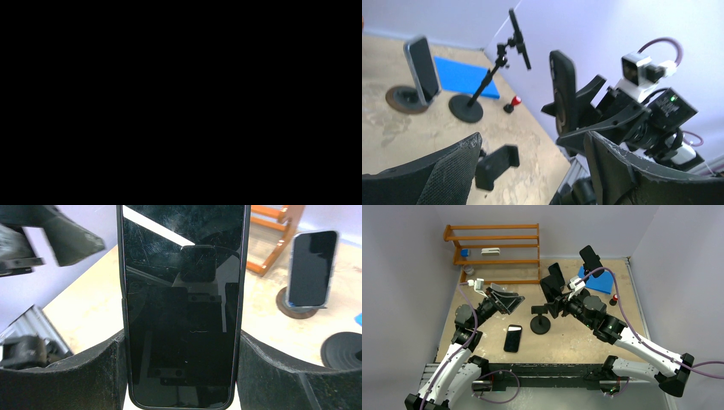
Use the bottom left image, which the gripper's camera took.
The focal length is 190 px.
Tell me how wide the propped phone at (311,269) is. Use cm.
7.9cm

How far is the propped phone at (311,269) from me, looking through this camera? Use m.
0.351m

